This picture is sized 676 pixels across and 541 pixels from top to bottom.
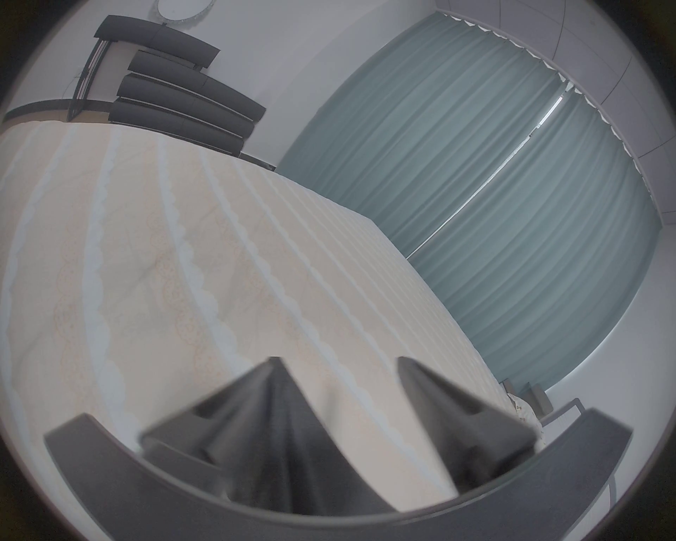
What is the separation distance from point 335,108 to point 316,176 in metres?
0.752

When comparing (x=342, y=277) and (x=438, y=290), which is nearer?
(x=342, y=277)

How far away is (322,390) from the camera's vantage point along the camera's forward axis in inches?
5.21

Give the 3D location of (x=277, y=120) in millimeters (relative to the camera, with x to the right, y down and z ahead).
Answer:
(-572, -1442, 1401)

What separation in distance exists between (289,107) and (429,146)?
51.84 inches

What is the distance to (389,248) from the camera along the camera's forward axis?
86.0 cm

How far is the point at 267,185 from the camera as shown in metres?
0.349

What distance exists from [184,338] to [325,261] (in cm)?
22.7

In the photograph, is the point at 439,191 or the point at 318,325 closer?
the point at 318,325

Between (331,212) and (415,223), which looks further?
(415,223)

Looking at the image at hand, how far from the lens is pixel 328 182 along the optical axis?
1.565 metres

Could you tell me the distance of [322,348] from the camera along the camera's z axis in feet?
0.543

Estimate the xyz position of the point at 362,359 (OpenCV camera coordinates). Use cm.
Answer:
(2.8, 10.0, 19.1)

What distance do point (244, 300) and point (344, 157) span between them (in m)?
1.678

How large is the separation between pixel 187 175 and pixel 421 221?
1.345 metres

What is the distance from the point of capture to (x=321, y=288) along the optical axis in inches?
9.21

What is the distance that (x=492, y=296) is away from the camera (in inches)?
40.67

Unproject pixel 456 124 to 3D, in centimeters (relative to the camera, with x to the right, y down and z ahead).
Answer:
(89.8, -110.6, 99.2)

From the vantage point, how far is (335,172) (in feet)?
4.989

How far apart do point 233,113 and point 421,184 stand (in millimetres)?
1634

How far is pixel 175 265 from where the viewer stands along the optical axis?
0.114m

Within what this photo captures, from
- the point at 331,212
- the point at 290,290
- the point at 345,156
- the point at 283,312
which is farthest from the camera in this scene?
the point at 345,156

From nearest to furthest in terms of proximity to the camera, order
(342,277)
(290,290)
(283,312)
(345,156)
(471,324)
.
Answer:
(283,312), (290,290), (342,277), (471,324), (345,156)
